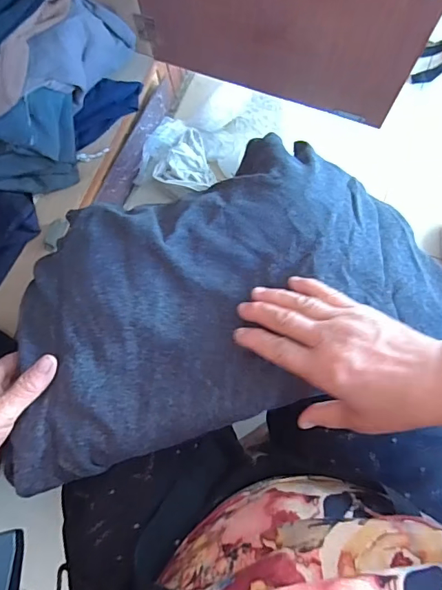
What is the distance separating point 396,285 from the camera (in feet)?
1.291

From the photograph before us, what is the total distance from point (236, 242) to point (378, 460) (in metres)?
0.217

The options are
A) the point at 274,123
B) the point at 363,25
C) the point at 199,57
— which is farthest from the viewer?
the point at 274,123

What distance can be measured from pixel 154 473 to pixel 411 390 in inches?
8.63

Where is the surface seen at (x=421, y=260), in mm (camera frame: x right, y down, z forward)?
(195, -33, 431)

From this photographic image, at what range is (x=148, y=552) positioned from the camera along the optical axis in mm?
363

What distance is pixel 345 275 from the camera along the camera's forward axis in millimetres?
385

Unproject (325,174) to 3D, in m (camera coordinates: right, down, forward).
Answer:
(0.102, -0.118, 0.432)

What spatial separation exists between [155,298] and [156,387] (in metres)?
0.074

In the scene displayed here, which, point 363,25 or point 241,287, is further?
point 363,25

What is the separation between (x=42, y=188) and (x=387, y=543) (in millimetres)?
657

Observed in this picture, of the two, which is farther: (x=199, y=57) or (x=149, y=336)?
(x=199, y=57)

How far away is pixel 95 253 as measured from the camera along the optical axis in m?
0.425

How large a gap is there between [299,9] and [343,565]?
601 mm

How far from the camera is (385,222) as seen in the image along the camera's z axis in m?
0.421

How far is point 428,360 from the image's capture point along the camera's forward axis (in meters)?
0.297

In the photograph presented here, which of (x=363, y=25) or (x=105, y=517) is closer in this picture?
(x=105, y=517)

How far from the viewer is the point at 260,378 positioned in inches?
14.67

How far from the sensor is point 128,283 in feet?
1.322

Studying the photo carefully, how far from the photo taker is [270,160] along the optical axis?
435 millimetres

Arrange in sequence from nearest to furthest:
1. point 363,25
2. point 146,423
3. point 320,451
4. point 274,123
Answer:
point 146,423, point 320,451, point 363,25, point 274,123

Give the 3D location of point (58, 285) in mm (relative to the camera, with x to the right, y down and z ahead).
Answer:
(-151, -10, 430)

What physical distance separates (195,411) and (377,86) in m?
0.538
